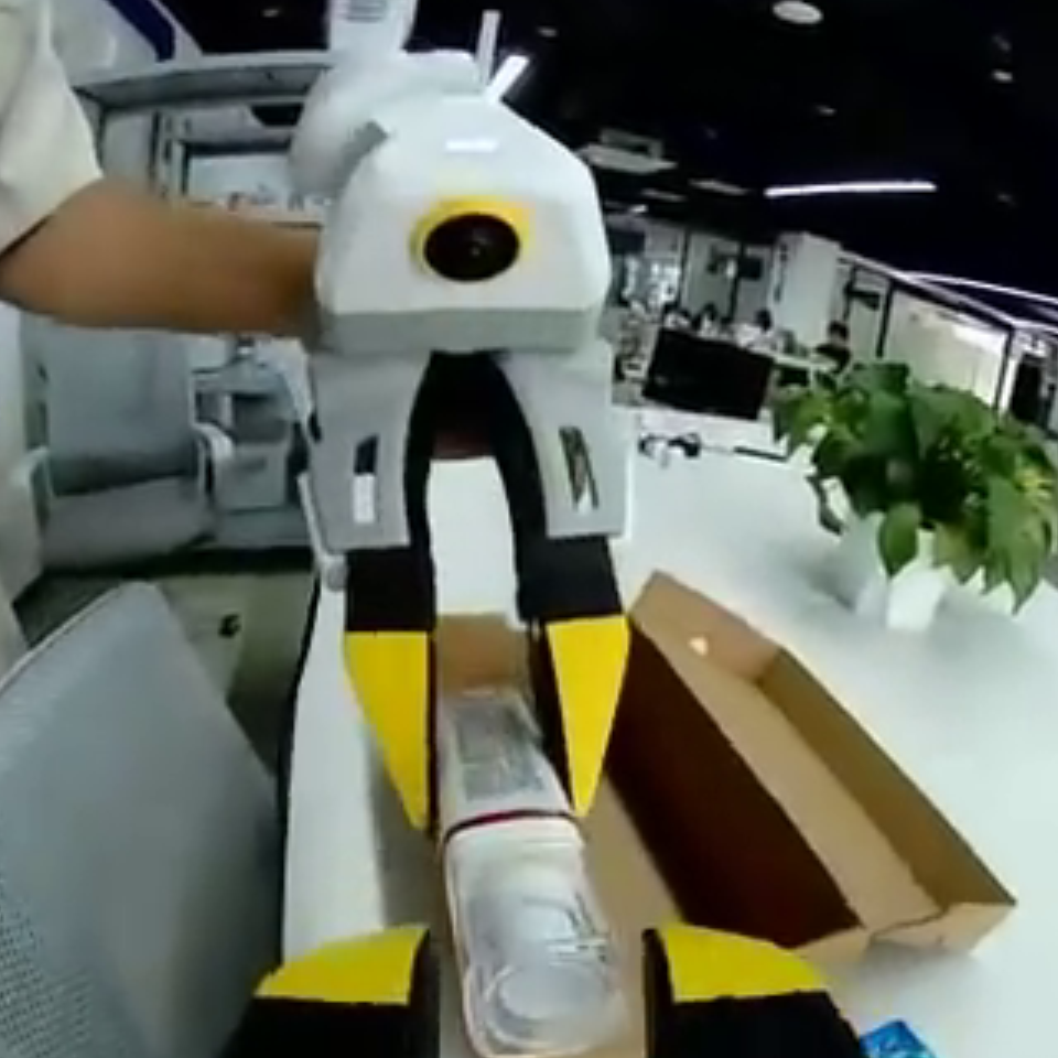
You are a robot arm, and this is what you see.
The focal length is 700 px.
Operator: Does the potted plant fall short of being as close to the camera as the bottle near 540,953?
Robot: yes
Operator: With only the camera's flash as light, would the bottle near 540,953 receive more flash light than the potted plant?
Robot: yes
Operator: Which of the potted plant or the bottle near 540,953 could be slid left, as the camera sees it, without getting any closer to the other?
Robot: the bottle
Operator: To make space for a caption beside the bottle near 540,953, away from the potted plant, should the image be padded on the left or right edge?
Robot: left
